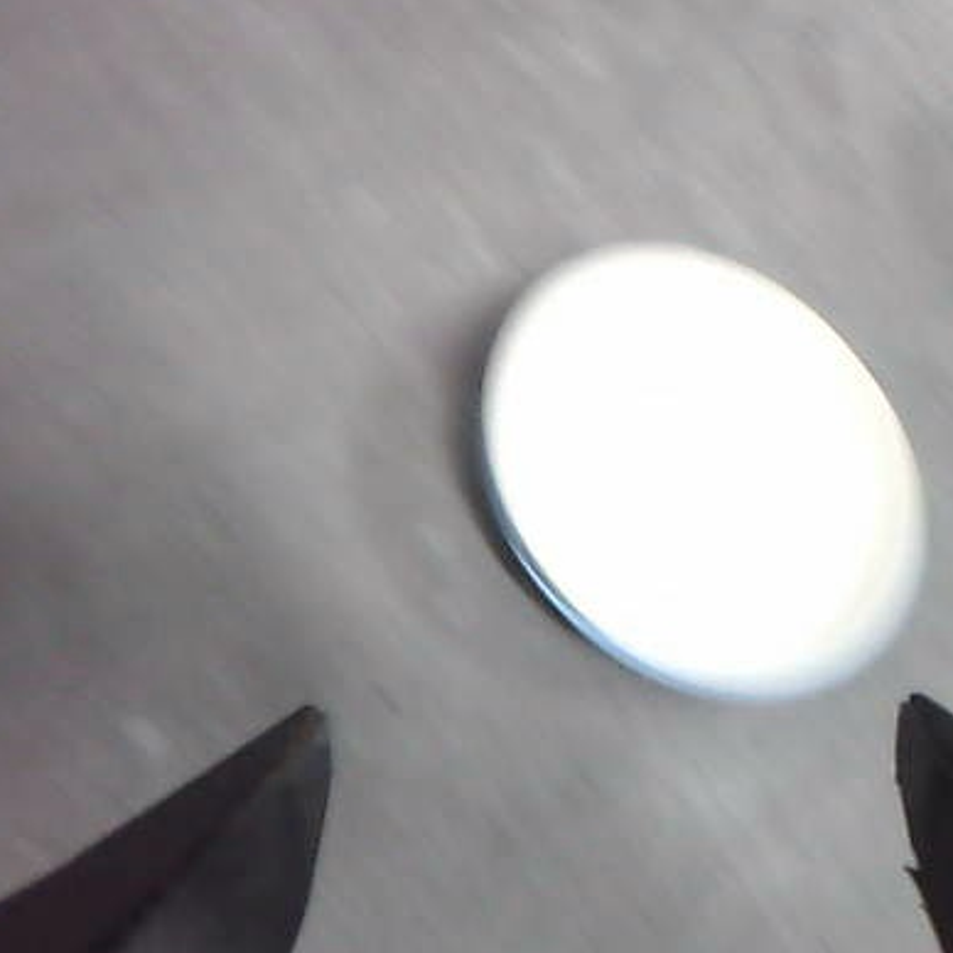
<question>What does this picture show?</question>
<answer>A bright white round object lies on a blurry grey surface, with two dark pointed gripper fingers at the bottom of the view.</answer>
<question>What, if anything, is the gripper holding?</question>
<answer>The gripper isn't holding anything.</answer>
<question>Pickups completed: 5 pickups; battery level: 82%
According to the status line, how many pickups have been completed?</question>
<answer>5 pickups have been completed.</answer>
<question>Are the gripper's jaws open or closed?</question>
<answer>Open</answer>
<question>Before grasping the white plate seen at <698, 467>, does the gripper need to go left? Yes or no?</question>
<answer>no</answer>
